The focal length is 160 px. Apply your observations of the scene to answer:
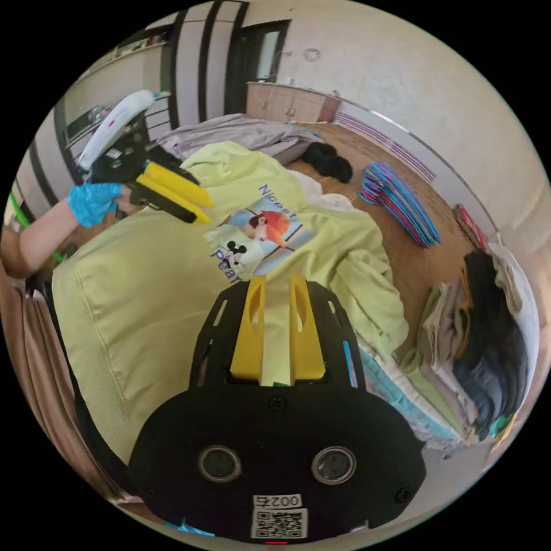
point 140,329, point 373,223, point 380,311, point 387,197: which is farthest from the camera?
point 387,197

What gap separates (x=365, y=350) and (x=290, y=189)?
0.436 metres

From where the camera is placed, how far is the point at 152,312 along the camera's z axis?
7.78 inches

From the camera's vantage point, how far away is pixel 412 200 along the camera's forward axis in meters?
0.432

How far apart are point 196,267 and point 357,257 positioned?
30.7cm

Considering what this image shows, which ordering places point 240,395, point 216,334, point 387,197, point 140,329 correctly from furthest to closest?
point 387,197, point 140,329, point 216,334, point 240,395

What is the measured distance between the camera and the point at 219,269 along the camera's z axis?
273mm

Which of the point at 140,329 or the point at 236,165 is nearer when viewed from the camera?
the point at 140,329

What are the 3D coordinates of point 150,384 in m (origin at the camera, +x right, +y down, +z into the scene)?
(-0.154, 0.129, 0.130)

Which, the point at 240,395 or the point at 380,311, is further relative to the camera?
the point at 380,311

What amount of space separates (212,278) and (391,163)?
1855mm

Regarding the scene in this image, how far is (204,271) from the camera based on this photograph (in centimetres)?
26.2

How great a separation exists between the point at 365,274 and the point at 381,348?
0.553ft

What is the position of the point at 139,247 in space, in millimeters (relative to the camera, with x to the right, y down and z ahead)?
(-255, -56, 229)

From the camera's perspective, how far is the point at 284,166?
530 mm

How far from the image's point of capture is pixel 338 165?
1.754 ft

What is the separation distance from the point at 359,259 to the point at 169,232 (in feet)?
1.252

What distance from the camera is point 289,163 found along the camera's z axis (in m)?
0.559

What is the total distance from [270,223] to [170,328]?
0.886 ft

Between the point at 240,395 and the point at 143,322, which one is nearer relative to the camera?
the point at 240,395

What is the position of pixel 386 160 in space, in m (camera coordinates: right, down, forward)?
(1.048, -1.120, 1.084)

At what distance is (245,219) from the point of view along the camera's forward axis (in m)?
0.329

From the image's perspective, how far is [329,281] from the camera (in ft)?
1.031
